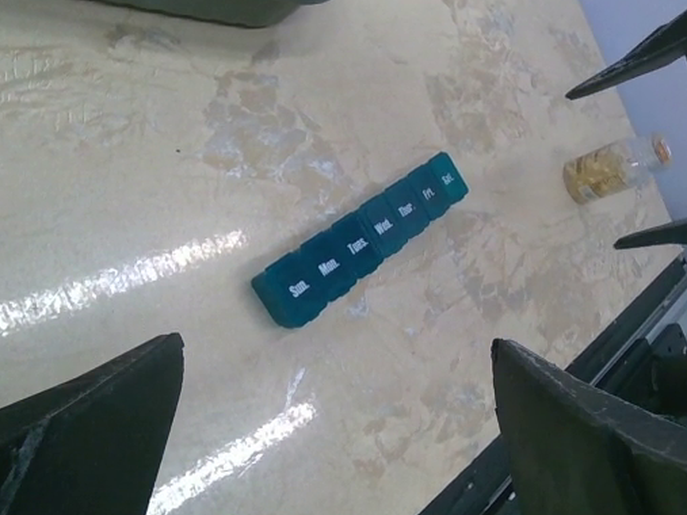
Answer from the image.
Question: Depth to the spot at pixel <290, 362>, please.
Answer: 32.2 centimetres

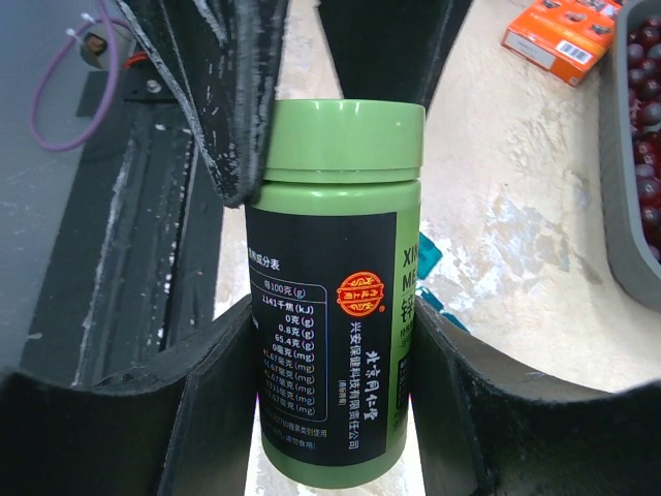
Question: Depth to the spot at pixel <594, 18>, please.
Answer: 45.1 centimetres

